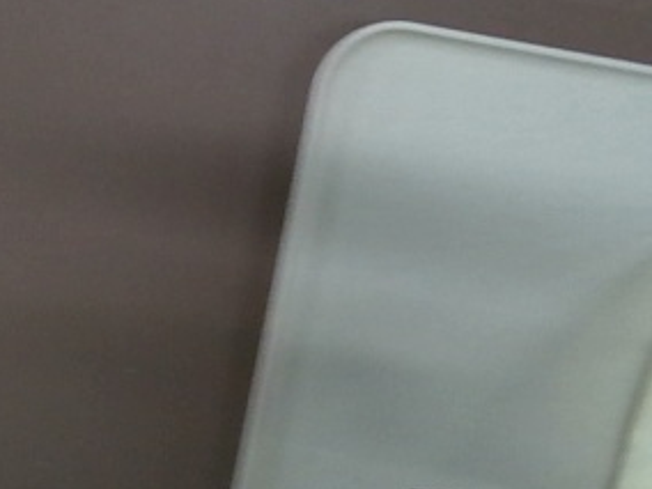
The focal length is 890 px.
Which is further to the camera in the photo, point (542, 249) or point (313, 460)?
point (313, 460)

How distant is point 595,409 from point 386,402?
9.5 centimetres

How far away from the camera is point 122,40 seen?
1.245ft

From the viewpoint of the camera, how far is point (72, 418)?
0.430 metres

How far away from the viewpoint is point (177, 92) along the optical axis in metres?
0.386

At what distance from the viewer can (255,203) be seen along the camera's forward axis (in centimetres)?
40.0

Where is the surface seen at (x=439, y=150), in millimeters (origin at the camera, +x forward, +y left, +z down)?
(394, -48, -41)

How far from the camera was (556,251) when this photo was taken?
0.407 m

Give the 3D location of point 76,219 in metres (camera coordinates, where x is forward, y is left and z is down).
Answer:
(0.402, 0.116, -0.012)

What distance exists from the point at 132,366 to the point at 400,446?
13.3 cm

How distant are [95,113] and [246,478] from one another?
0.622 feet

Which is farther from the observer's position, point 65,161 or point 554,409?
point 554,409

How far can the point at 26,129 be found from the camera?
39.0 cm

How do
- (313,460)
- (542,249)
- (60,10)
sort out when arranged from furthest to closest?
(313,460) > (542,249) > (60,10)

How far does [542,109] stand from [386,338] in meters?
0.123

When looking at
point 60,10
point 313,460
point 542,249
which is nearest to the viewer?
point 60,10

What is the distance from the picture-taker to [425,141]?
39.2 cm

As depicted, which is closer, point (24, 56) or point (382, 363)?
point (24, 56)

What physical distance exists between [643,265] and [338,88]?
15.5 centimetres

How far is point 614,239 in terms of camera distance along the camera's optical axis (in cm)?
40.6

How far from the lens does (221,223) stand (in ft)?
1.322

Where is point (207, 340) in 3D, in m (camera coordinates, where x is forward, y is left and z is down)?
(0.418, 0.056, 0.045)

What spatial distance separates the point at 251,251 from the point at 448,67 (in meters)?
0.118
